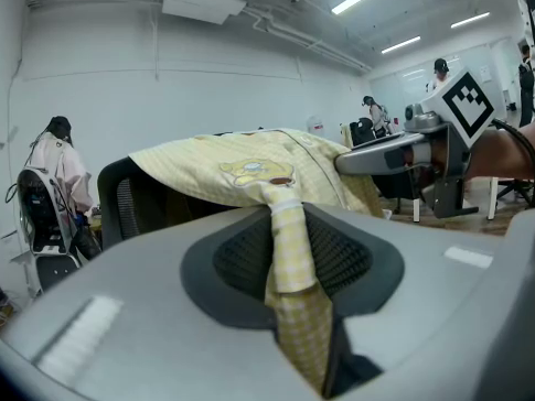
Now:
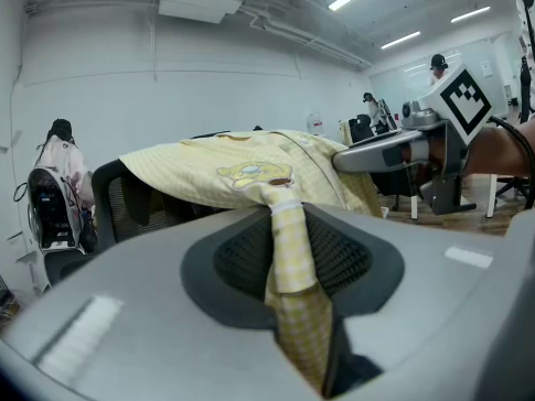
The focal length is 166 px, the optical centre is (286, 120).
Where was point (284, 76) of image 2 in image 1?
[285, 79]
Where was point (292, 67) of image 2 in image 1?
[294, 70]
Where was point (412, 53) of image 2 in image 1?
[411, 58]
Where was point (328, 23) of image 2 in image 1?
[330, 27]
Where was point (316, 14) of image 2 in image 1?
[318, 18]
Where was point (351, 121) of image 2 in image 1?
[352, 125]
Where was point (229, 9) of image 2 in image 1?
[233, 10]
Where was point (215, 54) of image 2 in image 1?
[218, 55]
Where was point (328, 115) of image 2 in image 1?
[328, 118]
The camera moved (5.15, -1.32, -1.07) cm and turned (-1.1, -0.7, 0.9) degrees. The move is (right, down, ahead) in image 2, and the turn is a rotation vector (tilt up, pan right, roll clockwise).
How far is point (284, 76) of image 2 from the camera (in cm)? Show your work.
Same point in image 1: (285, 79)
Lens distortion: small
Corrected for the turn = (285, 79) rotated by (1.1, 0.7, -0.9) degrees = (286, 76)
Parallax in x = 286 − 284 = 2 px, too small to triangulate
Depth ≈ 313.1 cm
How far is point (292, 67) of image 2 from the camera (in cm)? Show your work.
Same point in image 1: (294, 70)
Lens distortion: small
Corrected for the turn = (294, 70) rotated by (1.1, 0.7, -0.9) degrees = (295, 66)
Parallax in x = 295 − 292 = 3 px, too small to triangulate
Depth ≈ 335.7 cm
